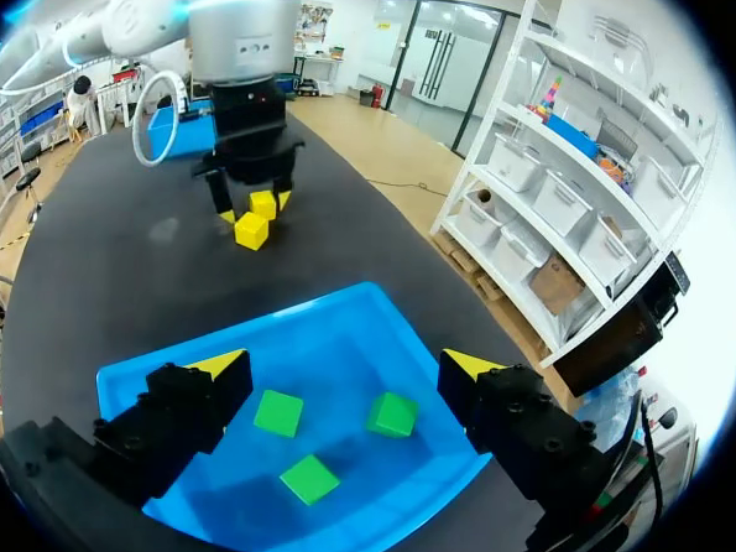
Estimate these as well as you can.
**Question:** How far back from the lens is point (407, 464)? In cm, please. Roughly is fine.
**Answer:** I'd estimate 18 centimetres.

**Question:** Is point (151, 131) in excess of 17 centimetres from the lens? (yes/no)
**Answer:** Yes

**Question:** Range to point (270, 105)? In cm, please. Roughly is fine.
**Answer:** Close to 19 centimetres.

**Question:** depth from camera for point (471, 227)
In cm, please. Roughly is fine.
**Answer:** The camera is 120 centimetres from point (471, 227).

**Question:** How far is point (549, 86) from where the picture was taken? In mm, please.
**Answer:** About 849 millimetres from the camera.

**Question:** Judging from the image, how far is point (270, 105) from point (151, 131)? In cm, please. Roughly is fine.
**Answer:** 36 centimetres

